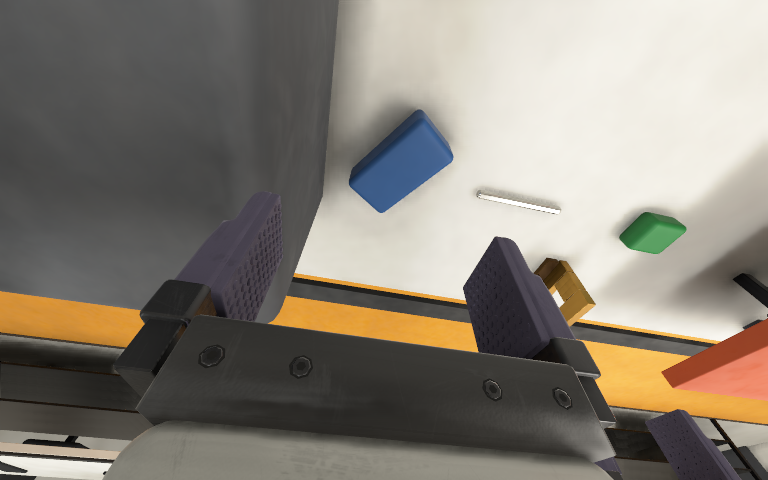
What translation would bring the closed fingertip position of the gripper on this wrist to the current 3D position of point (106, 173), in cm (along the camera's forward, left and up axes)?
(2.1, 15.4, 4.0)

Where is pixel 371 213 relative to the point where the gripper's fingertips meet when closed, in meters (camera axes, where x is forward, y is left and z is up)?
(0.326, 0.021, 0.047)

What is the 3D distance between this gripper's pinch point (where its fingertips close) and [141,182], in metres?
0.144

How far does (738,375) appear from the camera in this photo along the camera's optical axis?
458mm

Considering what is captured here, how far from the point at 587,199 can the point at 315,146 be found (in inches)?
16.42

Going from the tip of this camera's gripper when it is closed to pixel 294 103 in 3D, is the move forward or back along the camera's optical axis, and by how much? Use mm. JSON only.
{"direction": "forward", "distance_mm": 52}

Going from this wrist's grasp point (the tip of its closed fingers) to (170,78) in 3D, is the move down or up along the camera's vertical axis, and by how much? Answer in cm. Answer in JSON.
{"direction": "up", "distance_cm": 7.4}

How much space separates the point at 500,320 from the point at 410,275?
17.61 inches

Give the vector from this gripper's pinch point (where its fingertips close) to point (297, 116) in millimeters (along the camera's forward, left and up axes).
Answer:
(65, 62, 92)

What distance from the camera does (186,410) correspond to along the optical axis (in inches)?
1.90

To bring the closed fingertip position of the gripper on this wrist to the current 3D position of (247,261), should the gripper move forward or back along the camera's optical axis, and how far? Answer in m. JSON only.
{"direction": "back", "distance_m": 0.043}

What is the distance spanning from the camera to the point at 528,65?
31.7 centimetres

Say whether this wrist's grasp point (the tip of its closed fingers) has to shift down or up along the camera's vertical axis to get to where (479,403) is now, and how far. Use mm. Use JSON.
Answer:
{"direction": "down", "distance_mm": 32}

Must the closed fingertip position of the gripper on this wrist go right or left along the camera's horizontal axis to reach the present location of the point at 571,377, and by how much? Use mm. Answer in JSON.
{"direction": "right", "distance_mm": 48}

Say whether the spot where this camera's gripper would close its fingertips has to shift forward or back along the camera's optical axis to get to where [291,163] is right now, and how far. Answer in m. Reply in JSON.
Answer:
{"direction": "forward", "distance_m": 0.072}

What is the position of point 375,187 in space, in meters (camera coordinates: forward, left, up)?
(0.369, 0.011, 0.070)

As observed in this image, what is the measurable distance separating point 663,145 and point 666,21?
0.509ft

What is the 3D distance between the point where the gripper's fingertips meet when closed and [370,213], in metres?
0.331

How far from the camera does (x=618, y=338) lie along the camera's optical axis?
65.9cm

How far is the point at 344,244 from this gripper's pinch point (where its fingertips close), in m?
0.380
